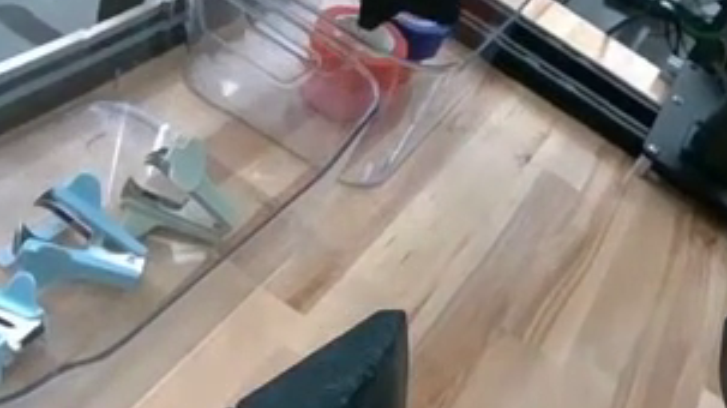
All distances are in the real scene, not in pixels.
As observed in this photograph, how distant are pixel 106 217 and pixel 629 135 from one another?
0.42 meters

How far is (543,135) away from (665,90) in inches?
7.92

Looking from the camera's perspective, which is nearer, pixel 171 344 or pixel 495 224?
pixel 171 344

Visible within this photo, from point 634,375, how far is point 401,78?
0.918ft

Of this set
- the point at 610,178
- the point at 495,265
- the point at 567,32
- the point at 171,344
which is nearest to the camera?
the point at 171,344

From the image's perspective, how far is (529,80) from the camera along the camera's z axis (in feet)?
2.16

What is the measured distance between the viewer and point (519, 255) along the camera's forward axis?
19.96 inches

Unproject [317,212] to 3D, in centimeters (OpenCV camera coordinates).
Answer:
(-2.5, 0.5, 47.9)

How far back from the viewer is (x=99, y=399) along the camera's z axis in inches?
14.11

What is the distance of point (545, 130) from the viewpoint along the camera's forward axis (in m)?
0.62

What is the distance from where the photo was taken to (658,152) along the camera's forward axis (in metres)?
0.62

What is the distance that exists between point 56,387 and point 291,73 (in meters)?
0.26

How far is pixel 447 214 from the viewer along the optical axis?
0.51m

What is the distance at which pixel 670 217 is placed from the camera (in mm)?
594

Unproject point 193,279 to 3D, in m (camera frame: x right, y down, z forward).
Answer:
(-0.085, 0.039, 0.418)

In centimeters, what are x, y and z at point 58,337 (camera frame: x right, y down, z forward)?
(-13.4, 6.0, 37.4)

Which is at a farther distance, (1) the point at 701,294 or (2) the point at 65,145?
(1) the point at 701,294

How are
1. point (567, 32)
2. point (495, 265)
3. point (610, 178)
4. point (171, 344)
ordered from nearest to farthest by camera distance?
point (171, 344) < point (495, 265) < point (610, 178) < point (567, 32)

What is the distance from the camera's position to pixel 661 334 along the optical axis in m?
0.49

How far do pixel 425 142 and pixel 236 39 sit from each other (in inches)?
5.76

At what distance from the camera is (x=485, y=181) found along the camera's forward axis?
1.811 feet

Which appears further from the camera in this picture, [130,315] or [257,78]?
[257,78]

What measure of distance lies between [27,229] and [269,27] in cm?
18.9
